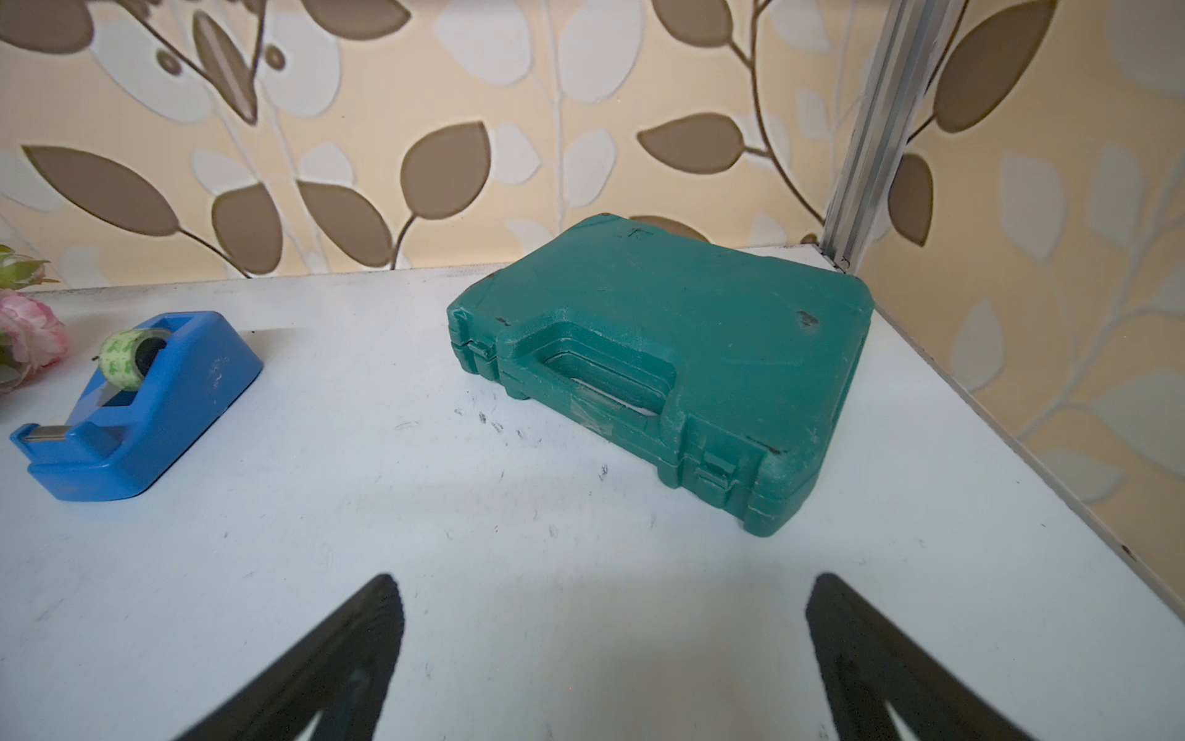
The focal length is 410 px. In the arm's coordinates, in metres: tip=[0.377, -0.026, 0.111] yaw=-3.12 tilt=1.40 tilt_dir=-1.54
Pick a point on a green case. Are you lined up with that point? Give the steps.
Green case: at (693, 346)
Where the gripper would land, going straight down: below the picture
Gap right in the picture ≈ 0.049 m
Gap up in the picture ≈ 0.151 m
Picture right, in the arm's axes = (cos(yaw), sin(yaw)) = (cos(-3.12), sin(-3.12)) = (-1.000, -0.022)
Picture up, in the arm's axes = (-sin(yaw), cos(yaw)) = (0.022, -1.000)
Move = gap right * picture right + gap up * picture up = 0.049 * (-1.000, -0.022) + 0.151 * (0.022, -1.000) = (-0.046, -0.152) m
New position = tip + move = (0.377, -0.026) + (-0.046, -0.152) = (0.331, -0.178) m
Length of the move = sqrt((-0.046)^2 + (-0.152)^2) = 0.159 m
Lined up (within 0.02 m)? 0.159 >= 0.02, so no
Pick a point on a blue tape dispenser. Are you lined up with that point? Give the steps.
Blue tape dispenser: at (142, 415)
Where the gripper would land, going straight down: below the picture
Gap right in the picture ≈ -0.276 m
Gap up in the picture ≈ 0.130 m
Picture right, in the arm's axes = (cos(yaw), sin(yaw)) = (cos(-3.12), sin(-3.12)) = (-1.000, -0.022)
Picture up, in the arm's axes = (-sin(yaw), cos(yaw)) = (0.022, -1.000)
Move = gap right * picture right + gap up * picture up = -0.276 * (-1.000, -0.022) + 0.130 * (0.022, -1.000) = (0.279, -0.124) m
New position = tip + move = (0.377, -0.026) + (0.279, -0.124) = (0.656, -0.150) m
Length of the move = sqrt(0.279^2 + (-0.124)^2) = 0.305 m
Lined up (within 0.02 m)? 0.305 >= 0.02, so no
